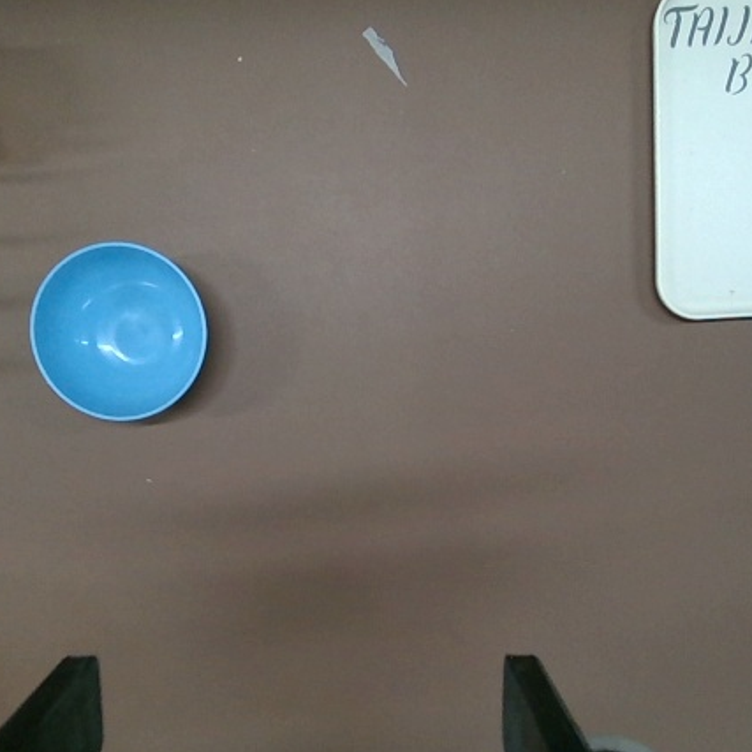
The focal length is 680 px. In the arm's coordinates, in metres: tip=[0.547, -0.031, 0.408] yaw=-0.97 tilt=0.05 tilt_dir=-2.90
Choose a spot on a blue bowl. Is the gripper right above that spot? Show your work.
Blue bowl: at (117, 326)
Going straight down, the gripper lands at: (344, 421)
Error right in the picture ≈ -0.181 m
Error up in the picture ≈ 0.083 m
Picture right, in the arm's axes = (cos(yaw), sin(yaw)) = (cos(-0.97), sin(-0.97)) = (0.565, -0.825)
Picture up, in the arm's axes = (-sin(yaw), cos(yaw)) = (0.825, 0.565)
Move = error right * picture right + error up * picture up = -0.181 * (0.565, -0.825) + 0.083 * (0.825, 0.565) = (-0.034, 0.196) m
Target = tip + move = (0.547, -0.031) + (-0.034, 0.196) = (0.513, 0.165) m
Length of the move = sqrt((-0.034)^2 + 0.196^2) = 0.199 m
Lined up (within 0.02 m)? 0.199 >= 0.02, so no
